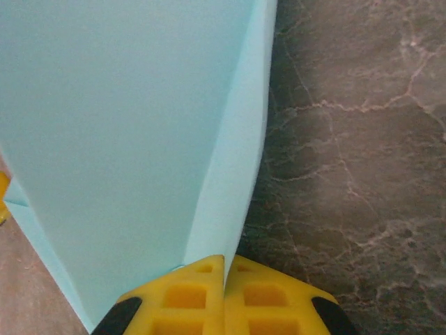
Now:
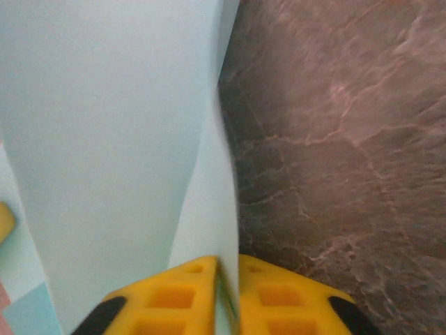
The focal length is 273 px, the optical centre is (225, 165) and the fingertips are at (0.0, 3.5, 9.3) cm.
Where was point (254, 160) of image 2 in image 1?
[296, 130]
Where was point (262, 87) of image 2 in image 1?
[312, 45]
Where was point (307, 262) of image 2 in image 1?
[353, 247]
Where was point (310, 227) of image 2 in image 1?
[360, 207]
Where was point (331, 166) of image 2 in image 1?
[392, 137]
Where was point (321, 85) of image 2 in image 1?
[388, 40]
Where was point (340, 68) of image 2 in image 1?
[415, 18]
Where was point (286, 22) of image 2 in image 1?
out of view
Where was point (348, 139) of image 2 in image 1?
[417, 105]
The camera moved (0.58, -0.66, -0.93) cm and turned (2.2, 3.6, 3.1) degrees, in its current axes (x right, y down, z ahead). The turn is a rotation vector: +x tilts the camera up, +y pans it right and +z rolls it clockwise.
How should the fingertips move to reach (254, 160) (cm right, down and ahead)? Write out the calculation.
In image 1: (296, 130)
Lens distortion: small
Without the rotation = (296, 130) rotated by (-2.2, -3.6, -3.1) degrees = (276, 138)
Shift in x = 276 − 254 = 22 px
Pixels from centre = 276 − 225 = 51 px
Depth = (focal length × move right − pixels from centre × move ahead) / shift = (273 × 0.58 − 51 × (-0.93)) / 22 = (158.34 − (-47.43)) / 22 = 205.77 / 22 = 9.4 cm
Right of the camera = (x − centre x) × depth / focal length = (254 − 225) × 9.4 / 273 = 1.0 cm
Down from the camera = (y − centre y) × depth / focal length = (160 − 165) × 9.4 / 273 = -0.2 cm
From the fingertips = (right, down, depth) − fingertips = (1.0, -0.2, 9.4) − (0.0, 3.5, 9.3) = (1.0, -3.7, 0.1) cm
Would the fingertips close on that exact spot? no
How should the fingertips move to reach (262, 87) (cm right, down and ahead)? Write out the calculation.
In image 1: (312, 45)
Lens distortion: small
Without the rotation = (312, 45) rotated by (-2.2, -3.6, -3.1) degrees = (286, 55)
Shift in y = 55 − 87 = -32 px
Pixels from centre = 55 − 165 = -110 px
Depth = (focal length × move down − pixels from centre × move ahead) / shift = (273 × (-0.66) − (-110) × (-0.93)) / (-32) = (-180.18 − 102.3) / (-32) = -282.48 / (-32) = 8.8 cm
Right of the camera = (x − centre x) × depth / focal length = (262 − 225) × 8.8 / 273 = 1.2 cm
Down from the camera = (y − centre y) × depth / focal length = (87 − 165) × 8.8 / 273 = -2.5 cm
From the fingertips = (right, down, depth) − fingertips = (1.2, -2.5, 8.8) − (0.0, 3.5, 9.3) = (1.2, -6.0, -0.5) cm
Would the fingertips close on that exact spot? no
